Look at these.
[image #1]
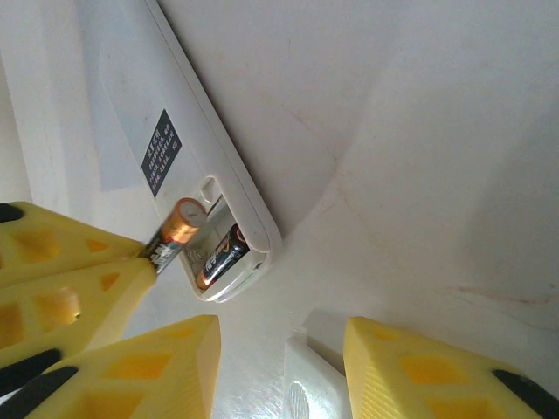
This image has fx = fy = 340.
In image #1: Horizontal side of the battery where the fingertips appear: right
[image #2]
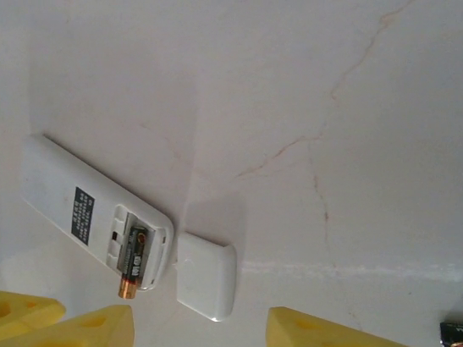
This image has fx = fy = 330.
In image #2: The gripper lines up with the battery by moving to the left.
